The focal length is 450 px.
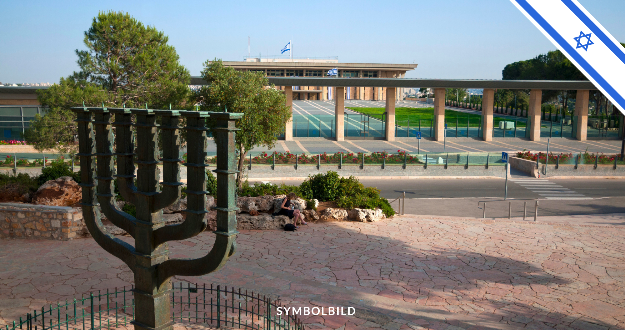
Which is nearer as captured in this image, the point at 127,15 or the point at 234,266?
the point at 234,266

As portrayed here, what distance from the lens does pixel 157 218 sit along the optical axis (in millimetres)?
5411

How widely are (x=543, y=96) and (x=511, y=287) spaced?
74314 mm

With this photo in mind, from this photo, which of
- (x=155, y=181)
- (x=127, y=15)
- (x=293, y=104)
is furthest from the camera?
(x=293, y=104)

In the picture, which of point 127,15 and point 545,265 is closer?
point 545,265

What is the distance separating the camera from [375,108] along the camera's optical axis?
69.5 m

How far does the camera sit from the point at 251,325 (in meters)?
7.07

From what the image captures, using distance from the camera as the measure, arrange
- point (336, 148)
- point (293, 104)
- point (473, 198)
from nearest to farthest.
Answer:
point (473, 198), point (336, 148), point (293, 104)

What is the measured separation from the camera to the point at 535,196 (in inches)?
880

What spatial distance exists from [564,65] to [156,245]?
73.0 metres

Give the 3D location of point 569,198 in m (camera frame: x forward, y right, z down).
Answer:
(21.98, 12.72, 1.64)

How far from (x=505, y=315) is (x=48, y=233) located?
36.2 feet

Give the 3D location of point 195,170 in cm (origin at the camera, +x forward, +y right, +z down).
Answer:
(481, -126, 6)

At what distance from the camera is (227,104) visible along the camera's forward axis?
16.5 metres

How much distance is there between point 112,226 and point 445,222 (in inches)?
398

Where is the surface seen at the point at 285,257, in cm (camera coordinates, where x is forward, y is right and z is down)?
(1062, -64, 220)

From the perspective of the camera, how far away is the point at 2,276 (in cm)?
905

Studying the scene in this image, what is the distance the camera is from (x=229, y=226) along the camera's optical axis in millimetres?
4731

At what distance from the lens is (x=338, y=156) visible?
2716 centimetres

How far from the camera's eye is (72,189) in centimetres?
1341

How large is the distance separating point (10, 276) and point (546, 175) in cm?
2774

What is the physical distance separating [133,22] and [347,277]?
12839mm

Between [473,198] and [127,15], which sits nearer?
[127,15]
